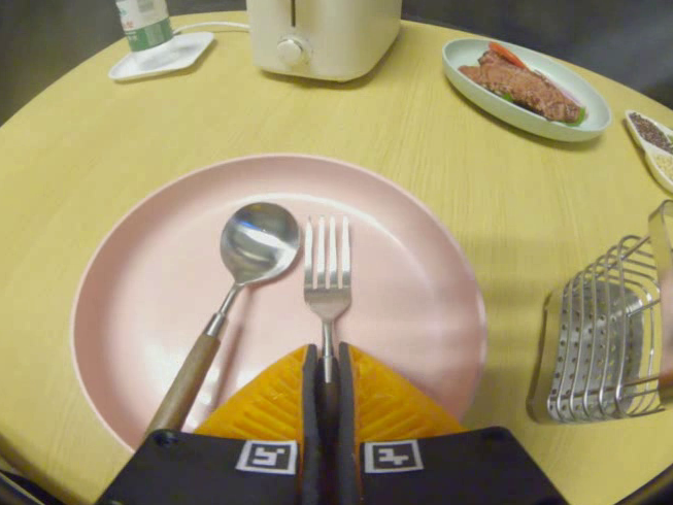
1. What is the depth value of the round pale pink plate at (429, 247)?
7.1 in.
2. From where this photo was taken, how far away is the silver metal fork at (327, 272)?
7.2 in.
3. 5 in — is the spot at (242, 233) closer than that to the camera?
No.
